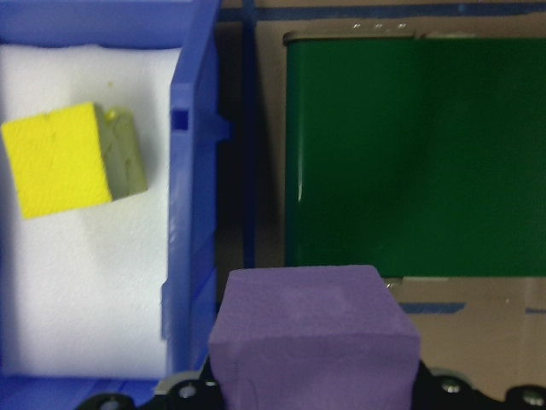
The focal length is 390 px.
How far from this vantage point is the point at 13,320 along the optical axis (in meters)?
0.322

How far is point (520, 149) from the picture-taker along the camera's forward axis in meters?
0.253

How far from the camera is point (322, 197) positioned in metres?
0.262

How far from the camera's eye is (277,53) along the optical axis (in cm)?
31.6

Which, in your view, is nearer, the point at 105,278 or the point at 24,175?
the point at 24,175

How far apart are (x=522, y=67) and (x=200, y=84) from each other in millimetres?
199

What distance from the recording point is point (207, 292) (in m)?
0.292

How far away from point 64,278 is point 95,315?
39 mm

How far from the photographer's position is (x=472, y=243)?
0.260 metres

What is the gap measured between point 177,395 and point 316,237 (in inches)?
6.65

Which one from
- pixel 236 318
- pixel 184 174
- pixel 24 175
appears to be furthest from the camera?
pixel 24 175

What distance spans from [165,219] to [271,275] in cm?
19.1

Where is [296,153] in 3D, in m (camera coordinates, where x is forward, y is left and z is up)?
(0.260, -0.013, 0.034)

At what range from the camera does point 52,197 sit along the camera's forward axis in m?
0.247

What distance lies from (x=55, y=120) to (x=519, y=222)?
0.989 feet

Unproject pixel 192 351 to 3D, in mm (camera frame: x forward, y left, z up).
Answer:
(219, 47, -81)

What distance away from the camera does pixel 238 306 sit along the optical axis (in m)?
0.122

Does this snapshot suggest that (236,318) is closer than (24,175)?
Yes

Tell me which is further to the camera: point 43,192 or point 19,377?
point 19,377

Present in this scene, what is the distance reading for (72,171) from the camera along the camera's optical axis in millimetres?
244

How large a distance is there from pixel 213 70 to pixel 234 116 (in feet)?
0.141

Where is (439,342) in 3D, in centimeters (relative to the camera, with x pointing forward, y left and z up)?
(34.3, -14.2, -12.0)

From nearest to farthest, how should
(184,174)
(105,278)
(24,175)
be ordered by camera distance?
1. (184,174)
2. (24,175)
3. (105,278)
